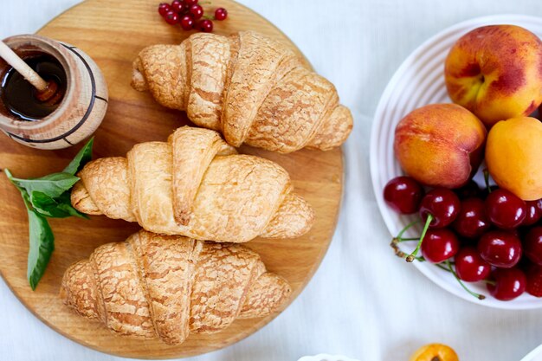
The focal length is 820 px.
### Can you estimate how wide the croissant on wooden board at pixel (194, 190) actually is (centimetres)? A rough figure will do. Return JSON.
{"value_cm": 6}

### How long do you think the cherry stem at pixel (421, 240) is (centimetres)? A rough figure will do. Return JSON.
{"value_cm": 3}

### how wide the nectarine at pixel (440, 145) is (centimetres)? A rough figure will do. Return JSON.
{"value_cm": 5}

### Tell me the distance between the camera and the green basil leaf at pixel (38, 247). Report lengths in centimetres. A rough figure will do. Return JSON.
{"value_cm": 49}

### What gripper opening do I need for the dark red cherry at pixel (500, 248) (centimetres)? A rough figure will do. Return JSON.
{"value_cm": 3}

